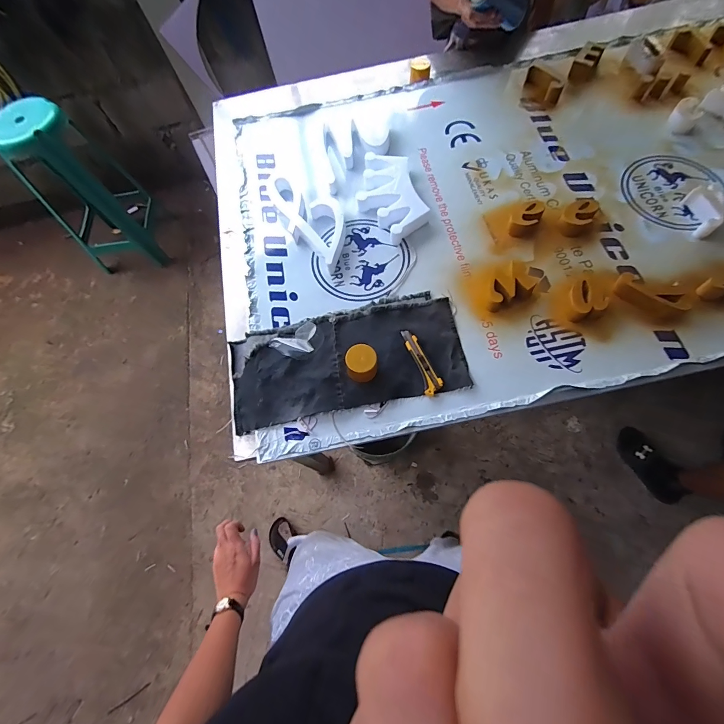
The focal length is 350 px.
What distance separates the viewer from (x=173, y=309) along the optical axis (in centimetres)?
201.5

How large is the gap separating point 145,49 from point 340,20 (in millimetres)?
866

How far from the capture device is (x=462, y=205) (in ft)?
3.037

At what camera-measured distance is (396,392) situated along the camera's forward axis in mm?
726

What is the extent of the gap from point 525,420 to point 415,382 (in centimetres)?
91.1

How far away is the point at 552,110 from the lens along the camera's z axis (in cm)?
103.0

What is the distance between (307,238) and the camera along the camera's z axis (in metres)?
0.896

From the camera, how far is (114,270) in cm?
196.7

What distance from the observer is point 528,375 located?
0.726 metres

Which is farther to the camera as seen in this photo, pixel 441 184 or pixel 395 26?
pixel 395 26

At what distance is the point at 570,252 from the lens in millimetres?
841

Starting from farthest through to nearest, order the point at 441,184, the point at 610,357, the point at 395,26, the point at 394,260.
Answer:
the point at 395,26, the point at 441,184, the point at 394,260, the point at 610,357

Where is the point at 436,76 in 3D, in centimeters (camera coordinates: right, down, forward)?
(24.1, -92.9, 113.4)

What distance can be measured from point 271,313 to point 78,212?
6.796 feet

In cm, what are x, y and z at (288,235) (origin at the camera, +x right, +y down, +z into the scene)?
(-19.3, -33.2, 91.7)

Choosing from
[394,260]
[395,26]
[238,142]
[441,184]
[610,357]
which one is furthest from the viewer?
[395,26]

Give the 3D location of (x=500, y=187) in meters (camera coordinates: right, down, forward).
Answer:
(0.372, -0.471, 0.942)

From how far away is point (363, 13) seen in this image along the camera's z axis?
1558mm

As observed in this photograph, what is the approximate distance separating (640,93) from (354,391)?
4.106ft

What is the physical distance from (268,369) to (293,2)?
1.726 m

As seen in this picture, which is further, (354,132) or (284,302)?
(354,132)

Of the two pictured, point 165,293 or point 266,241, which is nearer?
point 266,241

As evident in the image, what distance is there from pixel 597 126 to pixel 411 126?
0.521m
